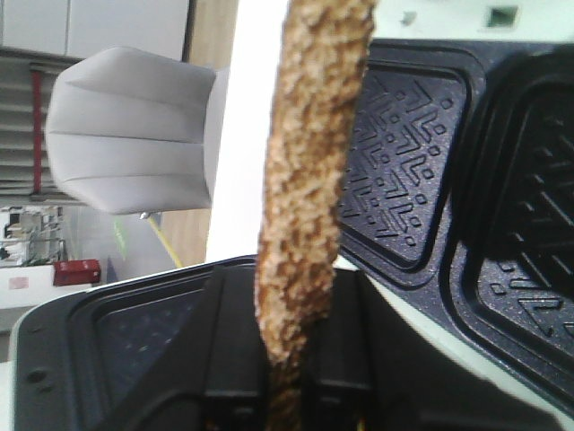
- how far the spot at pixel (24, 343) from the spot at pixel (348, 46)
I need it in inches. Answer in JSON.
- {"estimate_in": 9}
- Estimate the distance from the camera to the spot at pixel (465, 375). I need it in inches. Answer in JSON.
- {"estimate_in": 3}
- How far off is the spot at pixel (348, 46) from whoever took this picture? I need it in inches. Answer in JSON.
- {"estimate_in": 3}
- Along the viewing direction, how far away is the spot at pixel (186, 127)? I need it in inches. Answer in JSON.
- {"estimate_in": 56}
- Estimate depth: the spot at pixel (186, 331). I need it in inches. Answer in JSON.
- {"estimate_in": 3}
